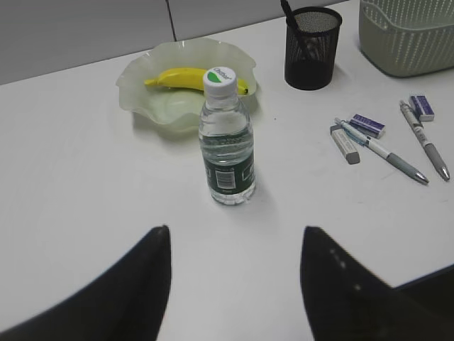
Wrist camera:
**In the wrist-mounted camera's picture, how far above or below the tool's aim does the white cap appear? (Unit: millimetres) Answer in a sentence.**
Looking through the wrist camera, the vertical separation between the gripper's forward line and the white cap is 28mm up.

